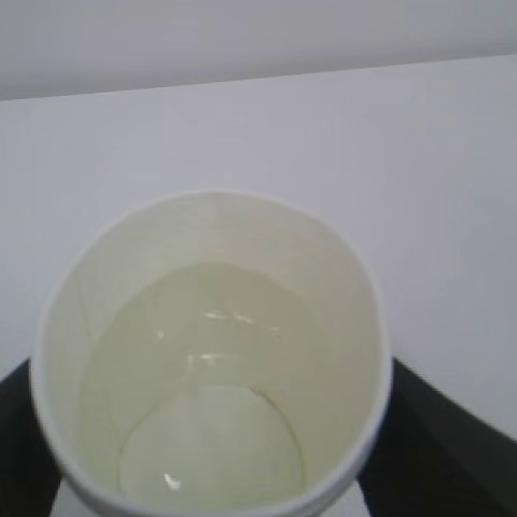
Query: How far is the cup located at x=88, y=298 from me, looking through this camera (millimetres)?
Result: Maybe 116 millimeters.
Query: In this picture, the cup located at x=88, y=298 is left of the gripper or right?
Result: Left, no doubt.
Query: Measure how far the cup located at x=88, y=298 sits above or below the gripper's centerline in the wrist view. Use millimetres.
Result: 19 millimeters up.
